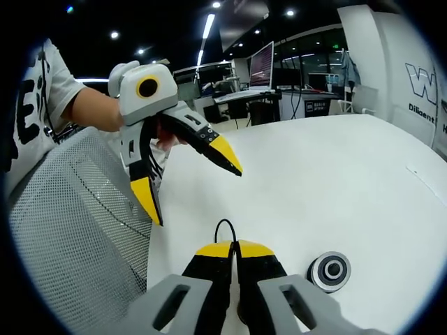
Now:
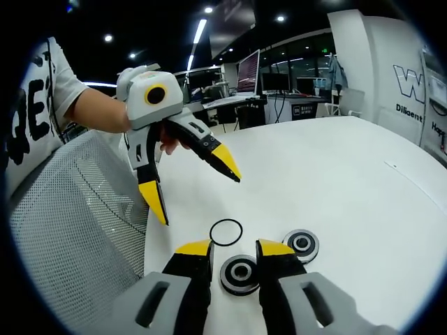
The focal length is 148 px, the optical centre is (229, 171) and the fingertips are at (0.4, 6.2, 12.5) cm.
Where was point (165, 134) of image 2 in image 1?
[161, 129]
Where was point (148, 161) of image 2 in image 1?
[141, 157]
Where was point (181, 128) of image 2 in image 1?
[176, 121]
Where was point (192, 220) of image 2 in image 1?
[192, 221]
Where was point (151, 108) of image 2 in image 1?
[144, 102]
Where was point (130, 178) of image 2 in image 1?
[124, 177]
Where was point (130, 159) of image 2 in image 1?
[123, 156]
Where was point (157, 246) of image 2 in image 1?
[158, 252]
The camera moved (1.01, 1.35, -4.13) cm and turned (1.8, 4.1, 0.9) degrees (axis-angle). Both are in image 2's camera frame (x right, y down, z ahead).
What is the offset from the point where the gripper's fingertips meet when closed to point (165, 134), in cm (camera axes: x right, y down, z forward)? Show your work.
In image 1: (161, 129)
Lens distortion: too large to triangulate
Estimated depth ≈ 20.5 cm
Right of the camera ≈ -9.8 cm
Down from the camera ≈ -5.6 cm
From the fingertips = (right, down, depth) − fingertips = (-9.8, -5.6, 20.5) − (0.4, 6.2, 12.5) = (-10.2, -11.8, 8.0) cm
Between the fingers? no
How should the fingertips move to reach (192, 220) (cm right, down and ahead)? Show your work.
In image 1: (192, 221)
Lens distortion: too large to triangulate
Estimated depth ≈ 20.4 cm
Right of the camera ≈ -5.4 cm
Down from the camera ≈ 7.1 cm
From the fingertips = (right, down, depth) − fingertips = (-5.4, 7.1, 20.4) − (0.4, 6.2, 12.5) = (-5.8, 0.9, 7.9) cm
Between the fingers? no
